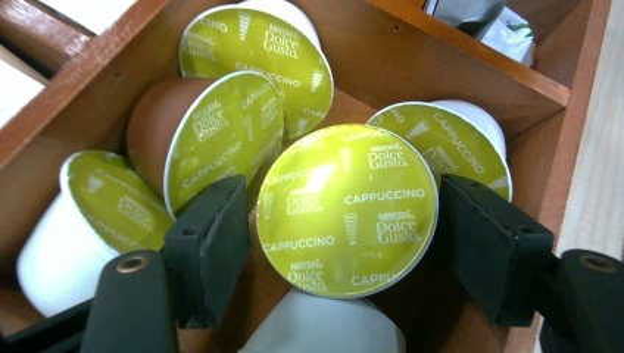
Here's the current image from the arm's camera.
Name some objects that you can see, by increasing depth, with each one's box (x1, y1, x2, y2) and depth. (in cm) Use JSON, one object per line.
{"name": "wooden compartment box", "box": [0, 0, 609, 352], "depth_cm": 11.6}
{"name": "white plastic packet", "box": [481, 7, 534, 66], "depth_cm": 12.9}

